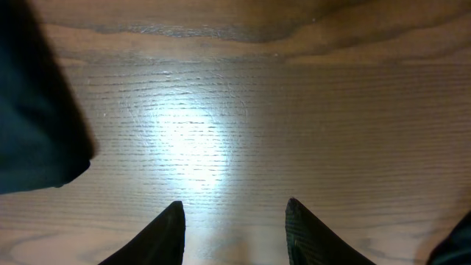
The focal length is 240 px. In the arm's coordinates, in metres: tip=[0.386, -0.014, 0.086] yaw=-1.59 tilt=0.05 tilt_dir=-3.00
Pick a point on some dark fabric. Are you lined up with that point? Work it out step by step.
Dark fabric: pixel (46, 149)
Going straight down, the gripper lands at: (233, 118)
Gap right in the picture ~ -0.139 m
Gap up in the picture ~ -0.018 m
Picture right, in the arm's axes = (cos(yaw), sin(yaw)) = (cos(-1.59), sin(-1.59)) = (-0.019, -1.000)
Picture up, in the arm's axes = (-sin(yaw), cos(yaw)) = (1.000, -0.019)
Move = gap right * picture right + gap up * picture up = -0.139 * (-0.019, -1.000) + (-0.018) * (1.000, -0.019) = (-0.015, 0.139) m
Goal = tip + move = (0.386, -0.014) + (-0.015, 0.139) = (0.371, 0.125) m
Length of the move = sqrt((-0.015)**2 + 0.139**2) = 0.140 m
Lined up (within 0.02 m)? 0.140 >= 0.02, so no
